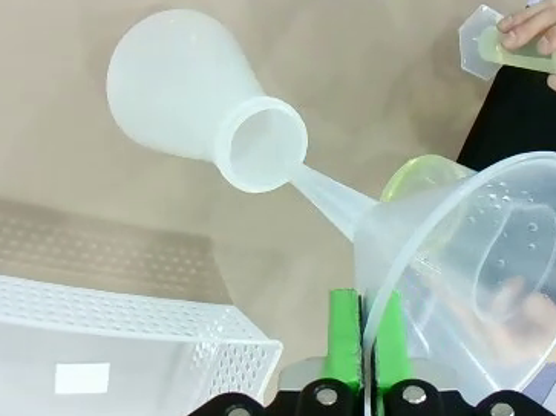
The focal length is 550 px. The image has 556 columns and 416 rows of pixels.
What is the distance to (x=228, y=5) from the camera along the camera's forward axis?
1.307ft

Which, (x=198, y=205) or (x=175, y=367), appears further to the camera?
(x=175, y=367)

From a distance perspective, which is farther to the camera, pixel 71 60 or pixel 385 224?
pixel 71 60

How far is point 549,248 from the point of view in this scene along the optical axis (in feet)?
0.543

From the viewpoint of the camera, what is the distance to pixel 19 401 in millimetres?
446

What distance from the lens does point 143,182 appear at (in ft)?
1.400

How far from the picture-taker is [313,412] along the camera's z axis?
0.098 m

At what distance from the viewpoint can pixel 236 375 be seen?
0.499m

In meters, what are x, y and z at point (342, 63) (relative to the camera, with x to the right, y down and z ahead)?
(0.054, -0.125, 0.463)

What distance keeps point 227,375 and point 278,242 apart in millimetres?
138

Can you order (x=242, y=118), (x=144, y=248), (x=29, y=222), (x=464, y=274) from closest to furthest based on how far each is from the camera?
(x=464, y=274) < (x=242, y=118) < (x=29, y=222) < (x=144, y=248)

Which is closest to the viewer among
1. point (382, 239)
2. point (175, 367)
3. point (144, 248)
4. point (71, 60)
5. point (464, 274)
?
point (382, 239)

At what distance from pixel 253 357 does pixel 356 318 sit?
14.37 inches

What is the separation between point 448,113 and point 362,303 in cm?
44.6

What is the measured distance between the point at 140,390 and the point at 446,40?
0.450 metres

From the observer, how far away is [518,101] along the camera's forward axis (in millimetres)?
544

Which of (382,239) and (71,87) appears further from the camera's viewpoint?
(71,87)

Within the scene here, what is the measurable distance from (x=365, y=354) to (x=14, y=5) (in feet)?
1.090

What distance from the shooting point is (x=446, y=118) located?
54.4 cm

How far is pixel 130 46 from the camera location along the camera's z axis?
0.358 meters

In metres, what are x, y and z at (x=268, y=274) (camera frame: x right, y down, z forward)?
(-0.009, 0.063, 0.519)

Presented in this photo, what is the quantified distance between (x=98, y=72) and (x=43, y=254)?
0.484 ft

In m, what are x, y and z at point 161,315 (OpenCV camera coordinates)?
(-0.095, 0.087, 0.439)
